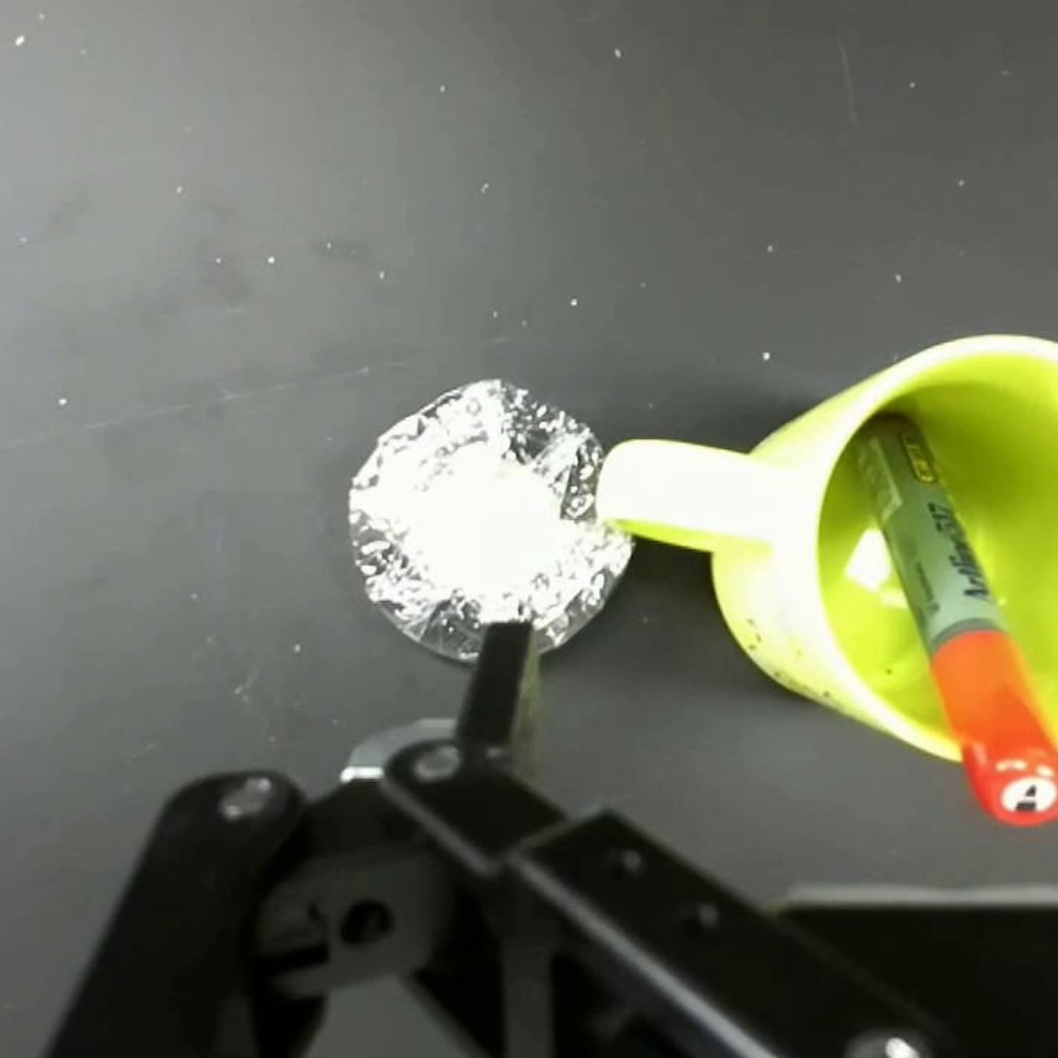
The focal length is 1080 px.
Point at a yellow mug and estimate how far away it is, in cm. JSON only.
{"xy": [1052, 501], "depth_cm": 25.3}
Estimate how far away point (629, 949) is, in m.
0.08
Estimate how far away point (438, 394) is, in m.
0.29
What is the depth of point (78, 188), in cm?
28.4
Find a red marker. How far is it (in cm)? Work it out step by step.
Pixel: (951, 604)
Edge pixels: (925, 639), (999, 606)
Span in the image = √((999 - 925)² + (639 - 606)²) = 81 px
Physical span ≈ 1.6 cm
Depth = focal length × physical span / span in the image = 1080 × 1.6 / 81 = 21.3 cm
